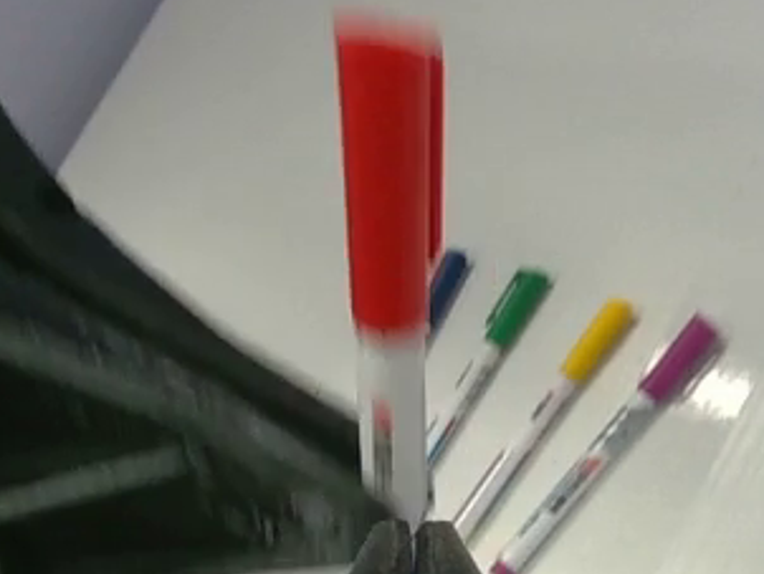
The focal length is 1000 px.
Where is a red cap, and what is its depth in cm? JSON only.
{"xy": [385, 59], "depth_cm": 11.6}
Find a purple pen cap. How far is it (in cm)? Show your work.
Position in the image: (694, 345)
Edges: (651, 398), (710, 325)
Apparent size = √((710 − 651)² + (398 − 325)²) = 94 px
Physical size ≈ 3.9 cm
Distance = focal length × physical size / apparent size = 1000 × 3.9 / 94 = 41.5 cm
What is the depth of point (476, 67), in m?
0.559
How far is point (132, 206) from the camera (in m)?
0.691
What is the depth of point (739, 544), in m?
0.380
